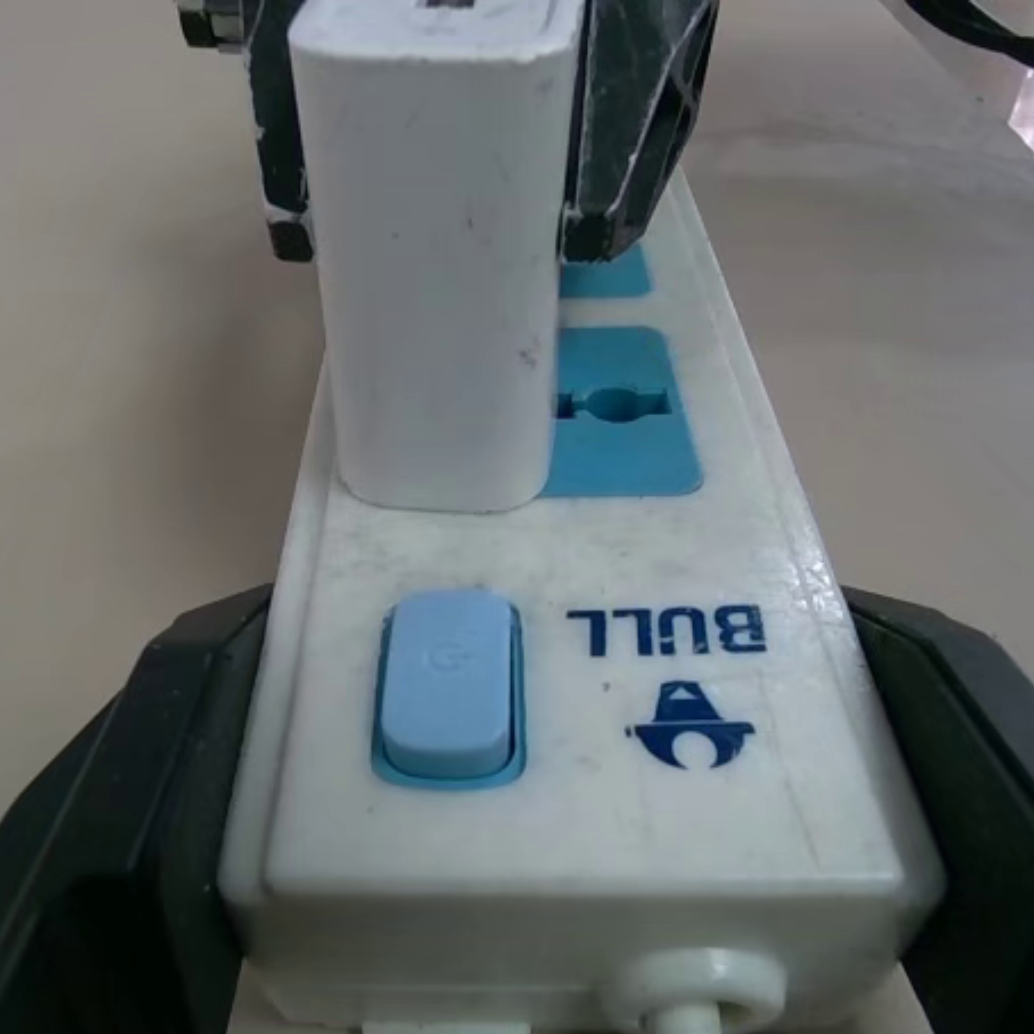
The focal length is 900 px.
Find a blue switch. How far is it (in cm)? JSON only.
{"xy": [449, 686], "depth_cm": 7.8}
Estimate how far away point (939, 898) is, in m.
0.069
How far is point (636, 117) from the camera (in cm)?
8.2
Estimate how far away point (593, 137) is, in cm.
8.1
